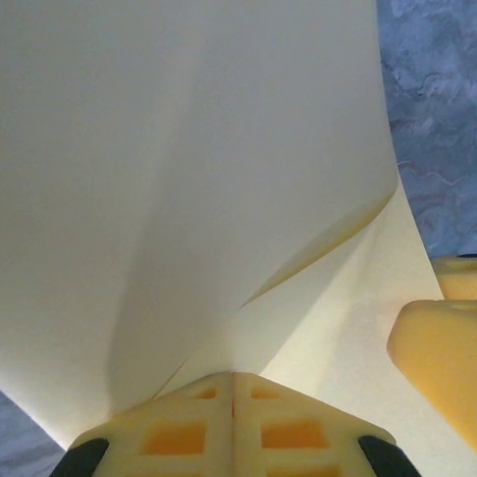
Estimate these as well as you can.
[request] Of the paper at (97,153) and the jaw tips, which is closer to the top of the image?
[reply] The paper at (97,153).
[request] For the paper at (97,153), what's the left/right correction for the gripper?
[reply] 0.020 m left.
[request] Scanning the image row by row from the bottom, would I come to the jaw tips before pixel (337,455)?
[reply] No.
